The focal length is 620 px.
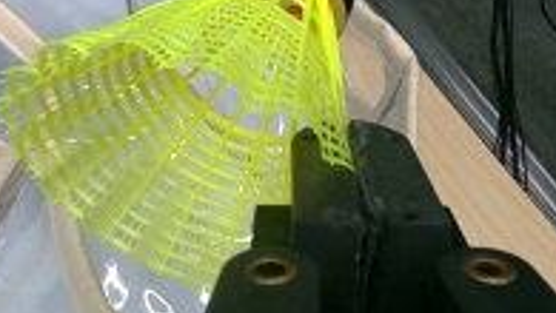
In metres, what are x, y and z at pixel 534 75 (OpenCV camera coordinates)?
(0.584, -0.185, 1.386)

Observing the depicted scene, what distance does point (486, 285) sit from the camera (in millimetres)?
70

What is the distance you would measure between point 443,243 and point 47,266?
29.2cm

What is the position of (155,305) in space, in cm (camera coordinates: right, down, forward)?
(-6.4, 7.9, 33.0)

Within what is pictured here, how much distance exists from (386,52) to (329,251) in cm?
11.1

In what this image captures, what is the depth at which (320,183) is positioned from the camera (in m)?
0.09

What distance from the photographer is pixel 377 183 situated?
0.09 m

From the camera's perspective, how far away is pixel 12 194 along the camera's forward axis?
0.594ft

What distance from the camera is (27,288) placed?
0.32 m

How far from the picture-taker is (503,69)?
137.9 cm

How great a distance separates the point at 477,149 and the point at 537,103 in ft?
3.25

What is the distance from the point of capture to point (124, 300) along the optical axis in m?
0.33

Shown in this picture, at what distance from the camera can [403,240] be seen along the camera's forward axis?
0.255 feet

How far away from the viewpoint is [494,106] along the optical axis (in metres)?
1.32

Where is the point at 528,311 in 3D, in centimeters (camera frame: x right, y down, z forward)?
(2.6, 1.6, 6.5)
